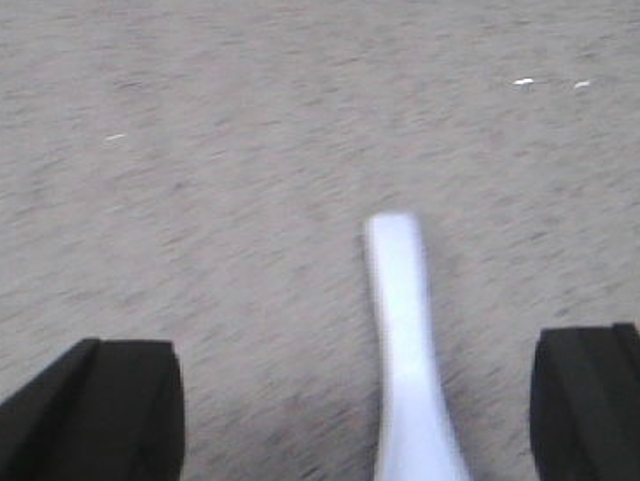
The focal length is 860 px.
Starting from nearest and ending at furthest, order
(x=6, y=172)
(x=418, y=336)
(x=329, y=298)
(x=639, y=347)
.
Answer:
1. (x=639, y=347)
2. (x=418, y=336)
3. (x=329, y=298)
4. (x=6, y=172)

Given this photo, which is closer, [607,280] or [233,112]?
[607,280]

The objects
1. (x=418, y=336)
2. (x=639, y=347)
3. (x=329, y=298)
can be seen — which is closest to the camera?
(x=639, y=347)

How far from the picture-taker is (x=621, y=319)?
1.004 feet

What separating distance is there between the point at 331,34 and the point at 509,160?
0.310 ft

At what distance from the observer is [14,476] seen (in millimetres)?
82

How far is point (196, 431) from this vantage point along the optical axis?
0.959 feet

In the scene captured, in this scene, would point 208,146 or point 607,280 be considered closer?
point 607,280

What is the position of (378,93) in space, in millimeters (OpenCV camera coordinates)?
(24, -60, 350)

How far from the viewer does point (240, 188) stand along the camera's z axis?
1.088 feet

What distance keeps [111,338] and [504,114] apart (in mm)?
174

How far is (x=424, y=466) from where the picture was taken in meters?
0.270

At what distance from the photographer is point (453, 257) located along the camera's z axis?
31.8cm

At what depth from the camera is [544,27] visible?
1.198ft

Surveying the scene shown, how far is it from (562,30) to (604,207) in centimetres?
8.7

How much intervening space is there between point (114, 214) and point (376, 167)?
10.1 centimetres

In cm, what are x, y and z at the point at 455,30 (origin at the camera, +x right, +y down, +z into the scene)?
(5.8, -9.0, 36.5)

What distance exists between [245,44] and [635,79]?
16.4 cm

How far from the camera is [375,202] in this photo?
0.328m

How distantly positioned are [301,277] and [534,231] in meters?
0.089

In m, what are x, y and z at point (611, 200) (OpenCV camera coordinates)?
(0.111, -0.015, 0.327)

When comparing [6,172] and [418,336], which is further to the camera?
[6,172]

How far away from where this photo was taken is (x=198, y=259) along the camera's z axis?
31.8 centimetres
